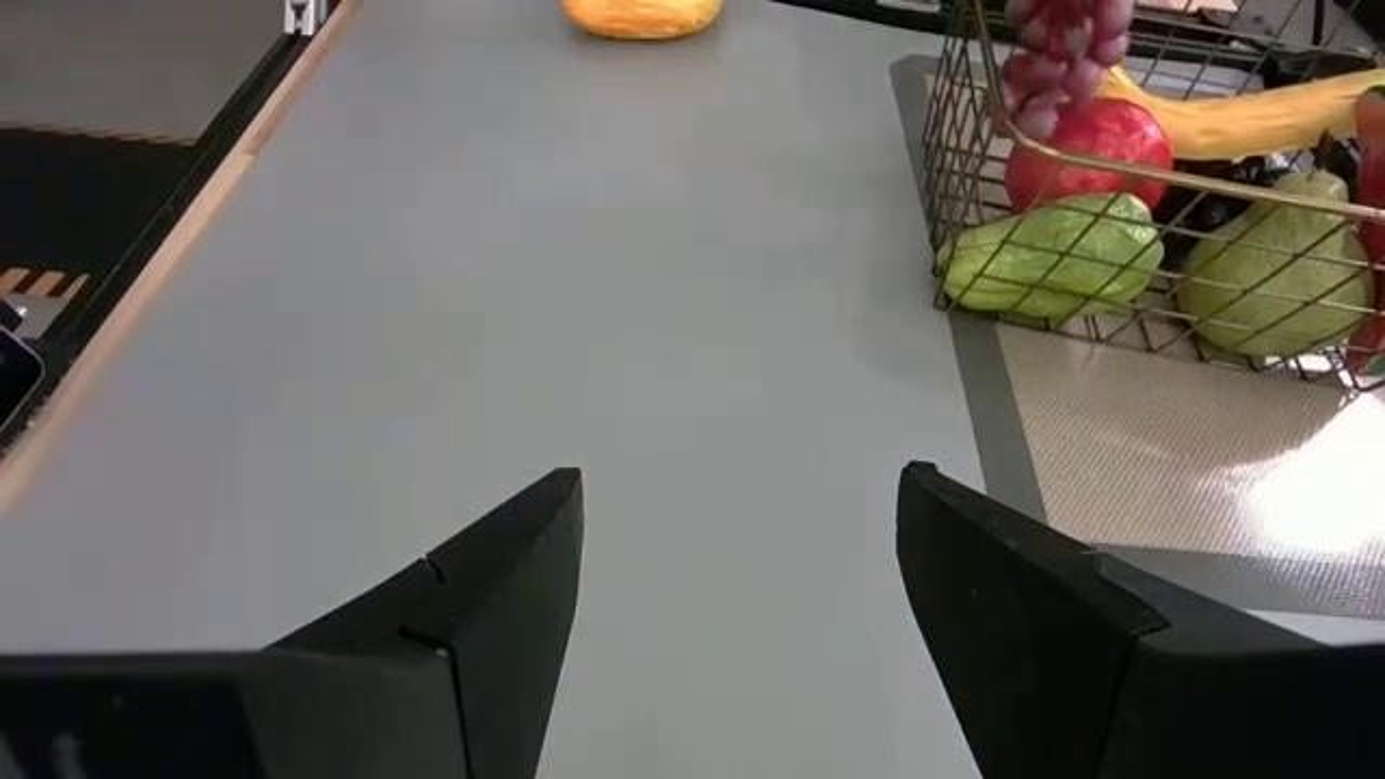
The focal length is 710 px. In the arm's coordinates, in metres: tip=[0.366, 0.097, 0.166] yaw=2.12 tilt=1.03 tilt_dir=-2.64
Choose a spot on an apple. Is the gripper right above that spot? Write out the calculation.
Apple: at (1109, 128)
Going straight down, the gripper lands at: (684, 740)
Offset right in the picture ≈ 0.210 m
Offset up in the picture ≈ 0.269 m
Picture right, in the arm's axes = (cos(yaw), sin(yaw)) = (cos(2.12), sin(2.12)) = (-0.522, 0.853)
Picture up, in the arm's axes = (-sin(yaw), cos(yaw)) = (-0.853, -0.522)
Move = offset right × picture right + offset up × picture up = 0.210 × (-0.522, 0.853) + 0.269 × (-0.853, -0.522) = (-0.339, 0.039) m
New position = tip + move = (0.366, 0.097) + (-0.339, 0.039) = (0.027, 0.136) m
Length of the move = √((-0.339)² + 0.039²) = 0.341 m
Lined up (within 0.02 m)? 0.341 ≥ 0.02, so no
